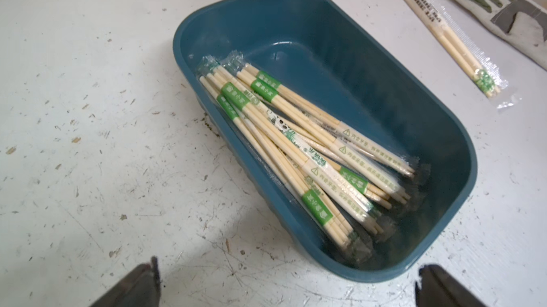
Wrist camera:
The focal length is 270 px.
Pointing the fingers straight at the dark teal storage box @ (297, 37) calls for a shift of 0.9 cm to the right and 2.7 cm up.
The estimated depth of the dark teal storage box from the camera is 33.4 cm.
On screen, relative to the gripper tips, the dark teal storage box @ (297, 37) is higher.
